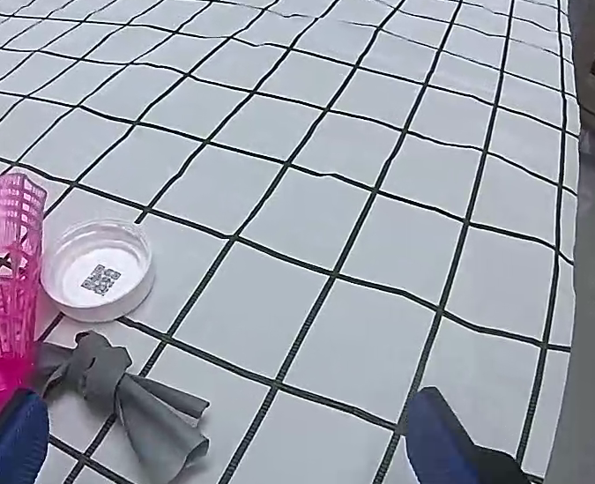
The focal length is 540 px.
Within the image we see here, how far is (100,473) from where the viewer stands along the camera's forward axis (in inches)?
5.30

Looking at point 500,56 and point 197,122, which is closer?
point 197,122

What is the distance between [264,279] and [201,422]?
0.181ft

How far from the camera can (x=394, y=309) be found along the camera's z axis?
17.6 centimetres

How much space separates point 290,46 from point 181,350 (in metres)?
0.20

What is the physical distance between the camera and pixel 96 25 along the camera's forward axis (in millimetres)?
325

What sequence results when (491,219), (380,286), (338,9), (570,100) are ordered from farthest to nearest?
(338,9) → (570,100) → (491,219) → (380,286)

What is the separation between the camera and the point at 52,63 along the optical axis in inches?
11.40

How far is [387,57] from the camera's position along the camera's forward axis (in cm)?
29.2

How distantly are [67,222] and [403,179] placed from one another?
13.7 centimetres

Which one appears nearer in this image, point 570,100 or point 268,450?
point 268,450

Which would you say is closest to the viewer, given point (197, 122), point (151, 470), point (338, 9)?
point (151, 470)

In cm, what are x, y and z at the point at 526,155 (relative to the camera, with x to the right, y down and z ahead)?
(10.9, -4.1, 23.7)

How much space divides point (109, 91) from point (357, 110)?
0.13 metres

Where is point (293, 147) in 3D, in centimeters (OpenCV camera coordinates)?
(-0.1, -4.1, 23.3)

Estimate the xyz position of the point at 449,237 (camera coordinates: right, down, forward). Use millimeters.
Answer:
(58, -2, 199)

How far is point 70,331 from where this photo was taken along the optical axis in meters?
0.17

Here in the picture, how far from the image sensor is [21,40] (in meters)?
0.32

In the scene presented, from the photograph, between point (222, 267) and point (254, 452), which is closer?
point (254, 452)

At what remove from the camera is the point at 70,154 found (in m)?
0.23

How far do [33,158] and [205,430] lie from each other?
0.515 ft

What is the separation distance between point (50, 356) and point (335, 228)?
0.11 meters

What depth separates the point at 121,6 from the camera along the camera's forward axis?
34.4cm
